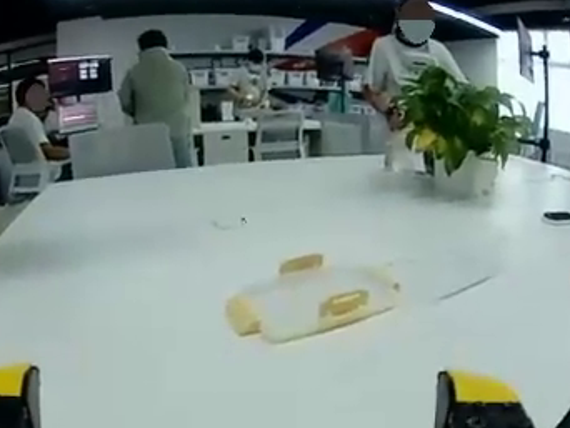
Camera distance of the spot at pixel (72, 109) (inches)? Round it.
112 inches.
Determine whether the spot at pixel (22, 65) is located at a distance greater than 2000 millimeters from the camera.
yes
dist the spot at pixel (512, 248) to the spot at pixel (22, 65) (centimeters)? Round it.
It comes to 635 centimeters.
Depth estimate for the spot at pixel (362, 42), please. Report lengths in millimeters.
Looks like 5952 millimeters.
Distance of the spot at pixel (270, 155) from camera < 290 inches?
yes
